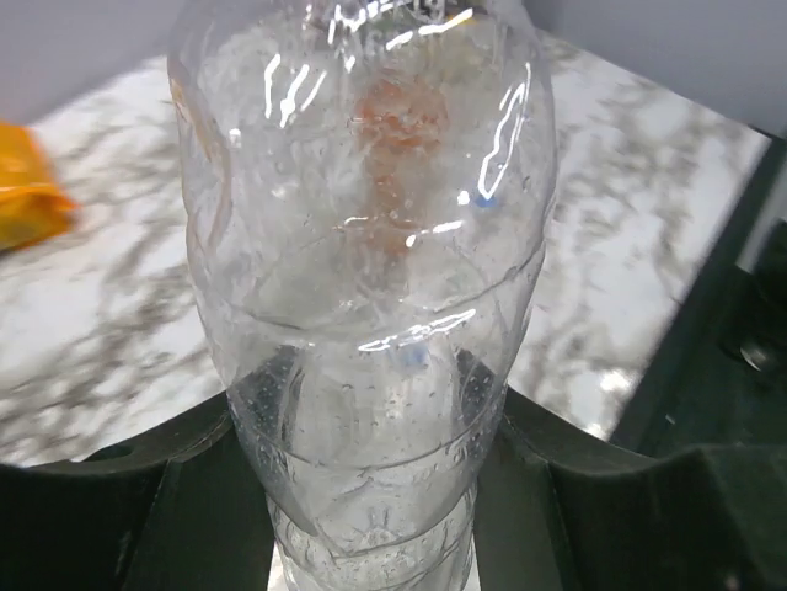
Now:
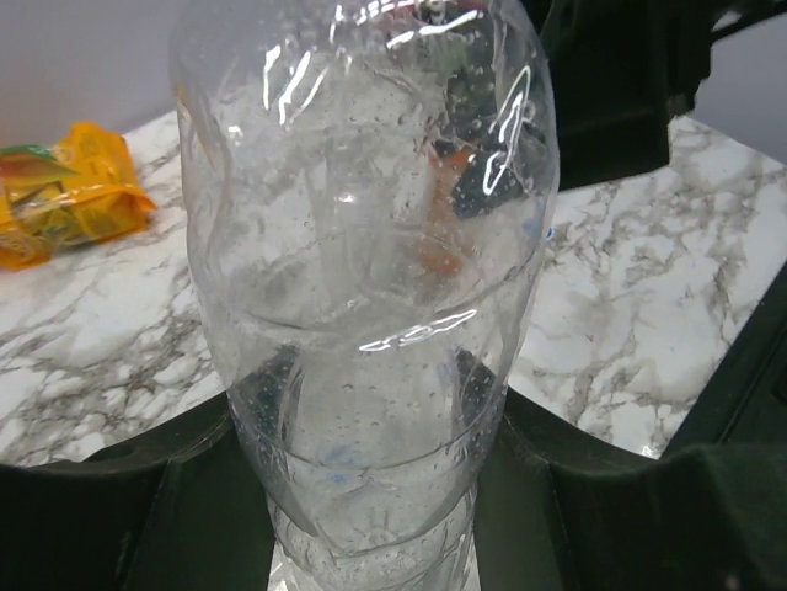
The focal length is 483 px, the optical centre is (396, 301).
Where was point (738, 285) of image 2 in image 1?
[683, 241]
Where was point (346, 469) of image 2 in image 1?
moved
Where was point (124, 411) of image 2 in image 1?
[63, 431]
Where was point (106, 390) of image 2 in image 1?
[41, 411]
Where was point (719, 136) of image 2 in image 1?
[658, 88]
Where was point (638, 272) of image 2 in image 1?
[588, 237]
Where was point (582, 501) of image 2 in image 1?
on the gripper
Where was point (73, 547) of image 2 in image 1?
on the gripper
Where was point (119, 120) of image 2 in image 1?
[23, 110]
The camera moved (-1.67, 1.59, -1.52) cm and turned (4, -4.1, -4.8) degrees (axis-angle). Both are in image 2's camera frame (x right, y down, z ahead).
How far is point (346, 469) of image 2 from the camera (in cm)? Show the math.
In image 1: it moved, so can't triangulate
Estimated depth ~ 7.6 cm
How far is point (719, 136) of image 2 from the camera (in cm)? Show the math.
In image 1: (658, 88)
Lens distortion: small
Without the rotation = (658, 88) rotated by (-4, 4.1, 4.8) degrees = (713, 143)
Shift in y = 143 - 136 = 7 px, too small to triangulate
Estimated depth ~ 66.3 cm
